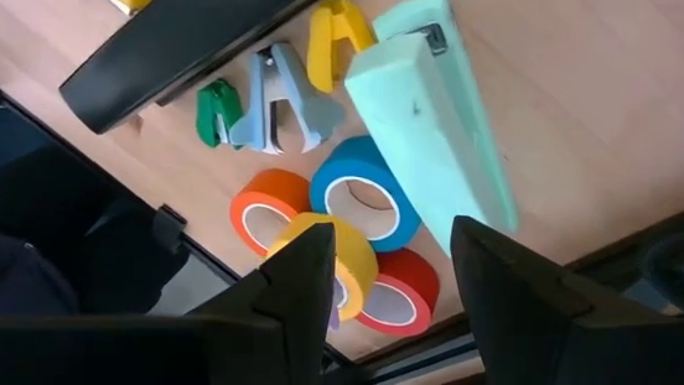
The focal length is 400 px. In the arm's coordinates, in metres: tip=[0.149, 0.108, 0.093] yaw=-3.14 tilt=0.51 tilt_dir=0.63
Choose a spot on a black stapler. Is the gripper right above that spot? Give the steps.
Black stapler: pixel (203, 25)
Spot straight below the gripper: (437, 145)
Gap right in the image ≈ -0.098 m
Gap up in the image ≈ 0.029 m
Image right, in the arm's axes = (cos(yaw), sin(yaw)) = (cos(-3.14), sin(-3.14)) = (-1.000, -0.002)
Image up, in the arm's axes = (-sin(yaw), cos(yaw)) = (0.002, -1.000)
Move = gap right × image right + gap up × image up = -0.098 × (-1.000, -0.002) + 0.029 × (0.002, -1.000) = (0.098, -0.029) m
New position = tip + move = (0.149, 0.108) + (0.098, -0.029) = (0.247, 0.079) m
Length of the move = √(0.098² + (-0.029)²) = 0.102 m
Lined up (within 0.02 m)? 0.102 ≥ 0.02, so no
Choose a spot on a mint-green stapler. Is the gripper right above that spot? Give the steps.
Mint-green stapler: pixel (433, 107)
Spot straight below the gripper: (437, 145)
Gap right in the image ≈ -0.003 m
Gap up in the image ≈ 0.015 m
Image right, in the arm's axes = (cos(yaw), sin(yaw)) = (cos(-3.14), sin(-3.14)) = (-1.000, -0.002)
Image up, in the arm's axes = (-sin(yaw), cos(yaw)) = (0.002, -1.000)
Move = gap right × image right + gap up × image up = -0.003 × (-1.000, -0.002) + 0.015 × (0.002, -1.000) = (0.003, -0.015) m
New position = tip + move = (0.149, 0.108) + (0.003, -0.015) = (0.152, 0.093) m
Length of the move = √(0.003² + (-0.015)²) = 0.015 m
Lined up (within 0.02 m)? 0.015 < 0.02, so yes
